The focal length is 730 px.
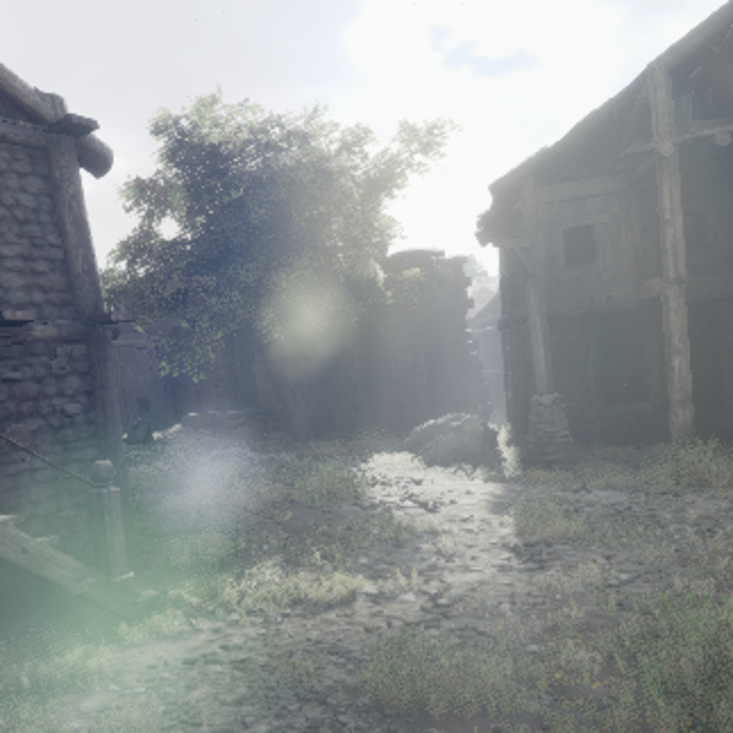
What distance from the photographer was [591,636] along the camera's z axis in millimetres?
6926

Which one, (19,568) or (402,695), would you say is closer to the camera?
(402,695)

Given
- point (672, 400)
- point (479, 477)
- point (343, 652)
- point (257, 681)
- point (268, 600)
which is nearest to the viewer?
point (257, 681)

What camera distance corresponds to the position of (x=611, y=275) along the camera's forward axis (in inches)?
744

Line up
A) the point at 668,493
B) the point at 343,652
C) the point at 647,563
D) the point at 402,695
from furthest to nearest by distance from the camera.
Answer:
the point at 668,493 > the point at 647,563 > the point at 343,652 > the point at 402,695

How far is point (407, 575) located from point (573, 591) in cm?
211

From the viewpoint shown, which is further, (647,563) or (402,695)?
(647,563)

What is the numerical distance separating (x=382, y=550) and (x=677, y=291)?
942 centimetres

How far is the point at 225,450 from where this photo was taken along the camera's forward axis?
21.8 m

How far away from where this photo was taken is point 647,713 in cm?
513

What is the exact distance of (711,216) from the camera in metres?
18.6

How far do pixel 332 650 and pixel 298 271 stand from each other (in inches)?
620

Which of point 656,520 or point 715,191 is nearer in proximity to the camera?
point 656,520

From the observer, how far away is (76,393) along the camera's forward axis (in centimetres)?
1018

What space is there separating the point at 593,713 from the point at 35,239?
8972 millimetres

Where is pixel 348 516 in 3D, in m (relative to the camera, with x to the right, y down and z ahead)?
(-0.36, 2.44, 11.71)

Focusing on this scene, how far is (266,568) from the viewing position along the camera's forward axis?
32.3 ft

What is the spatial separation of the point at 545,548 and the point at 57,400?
7.10m

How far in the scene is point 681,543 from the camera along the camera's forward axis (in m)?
10.1

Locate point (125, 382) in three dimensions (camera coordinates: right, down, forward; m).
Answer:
(-14.22, 0.99, 40.90)

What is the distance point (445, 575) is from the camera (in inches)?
360

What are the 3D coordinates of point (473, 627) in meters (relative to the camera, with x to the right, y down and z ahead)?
(1.00, 2.60, 7.32)

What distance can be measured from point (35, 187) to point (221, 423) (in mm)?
19763
